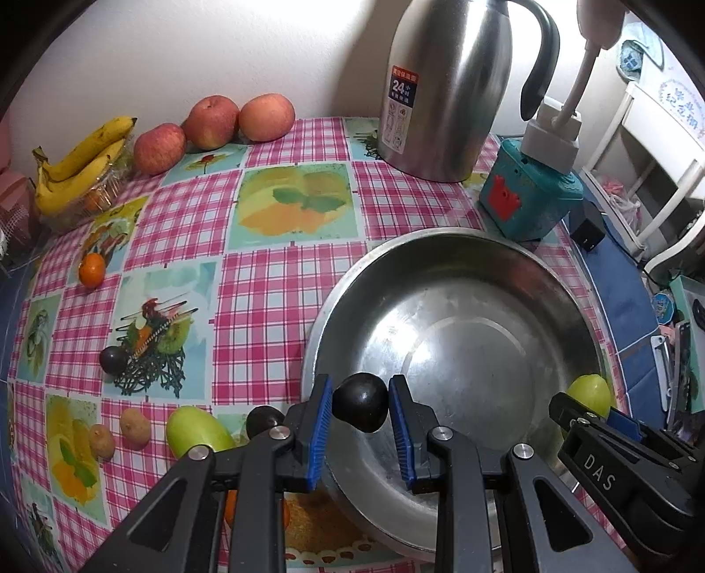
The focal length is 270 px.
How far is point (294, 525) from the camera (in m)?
0.129
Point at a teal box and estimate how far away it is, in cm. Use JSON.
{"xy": [528, 194], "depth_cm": 18.6}
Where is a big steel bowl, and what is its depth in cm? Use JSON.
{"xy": [506, 282], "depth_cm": 20.3}
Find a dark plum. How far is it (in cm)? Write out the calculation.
Pixel: (360, 401)
Opposite edges: (349, 424), (376, 375)
Apparent span = √((376 − 349)² + (424 − 375)²) = 56 px
Actual span ≈ 2.5 cm
Depth = focal length × actual span / apparent span = 270 × 2.5 / 56 = 12.1 cm
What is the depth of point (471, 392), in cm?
17.5
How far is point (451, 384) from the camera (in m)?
0.177
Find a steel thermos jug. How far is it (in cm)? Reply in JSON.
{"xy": [445, 88], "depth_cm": 17.4}
